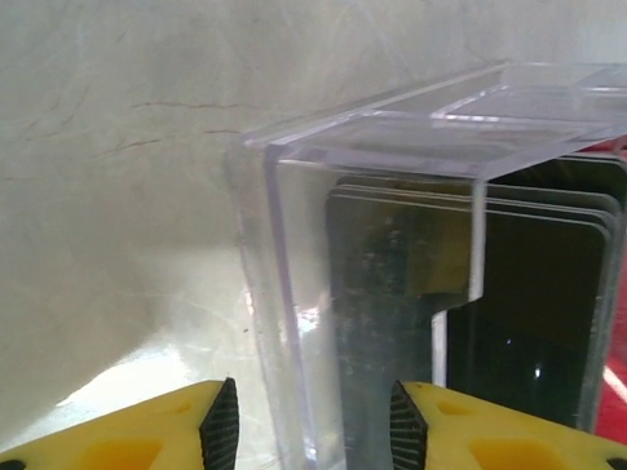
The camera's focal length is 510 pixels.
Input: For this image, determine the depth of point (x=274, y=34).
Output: 10 centimetres.
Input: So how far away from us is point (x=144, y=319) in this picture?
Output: 10 centimetres.
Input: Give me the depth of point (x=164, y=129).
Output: 9 centimetres.
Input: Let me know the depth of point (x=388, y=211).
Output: 10 centimetres.
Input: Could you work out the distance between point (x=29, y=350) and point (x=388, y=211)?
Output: 7 centimetres.
